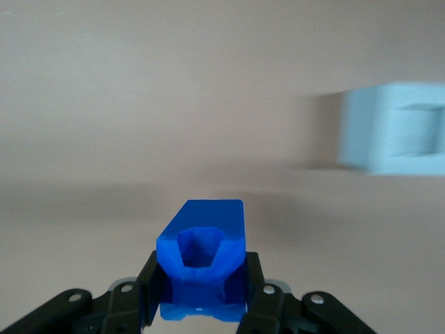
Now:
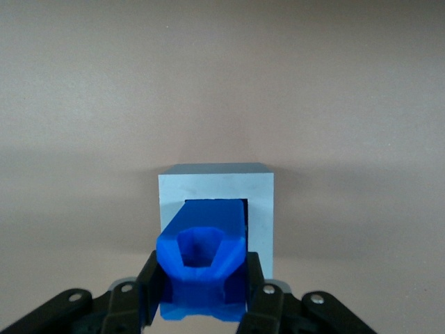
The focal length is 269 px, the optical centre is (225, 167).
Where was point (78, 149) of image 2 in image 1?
[267, 70]
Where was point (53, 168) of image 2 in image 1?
[243, 87]
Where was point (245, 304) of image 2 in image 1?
on the gripper
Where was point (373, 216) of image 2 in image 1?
out of view
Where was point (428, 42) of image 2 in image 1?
out of view
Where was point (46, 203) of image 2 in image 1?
[233, 118]
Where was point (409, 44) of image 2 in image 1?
out of view
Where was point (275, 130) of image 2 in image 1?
[435, 62]
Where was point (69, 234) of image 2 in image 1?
[251, 147]
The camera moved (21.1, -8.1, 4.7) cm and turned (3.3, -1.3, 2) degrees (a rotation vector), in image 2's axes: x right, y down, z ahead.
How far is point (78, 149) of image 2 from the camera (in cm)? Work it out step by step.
In image 1: (267, 70)
Lens distortion: small
With the camera's turn undone = (267, 70) rotated by (-3.3, 1.3, -2) degrees = (269, 85)
Shift in x = 269 − 78 = 191 px
Pixels from centre = 269 − 225 = 44 px
Depth = (focal length × move right − pixels from centre × move ahead) / shift = (269 × 21.1 − 44 × 4.7) / 191 = (5675.9 − 206.8) / 191 = 5469.1 / 191 = 28.6 cm
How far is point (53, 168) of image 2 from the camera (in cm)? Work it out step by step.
In image 1: (243, 87)
Lens distortion: small
With the camera's turn undone = (243, 87) rotated by (-3.3, 1.3, -2) degrees = (246, 103)
Shift in x = 246 − 53 = 193 px
Pixels from centre = 246 − 225 = 21 px
Depth = (focal length × move right − pixels from centre × move ahead) / shift = (269 × 21.1 − 21 × 4.7) / 193 = (5675.9 − 98.7) / 193 = 5577.2 / 193 = 28.9 cm
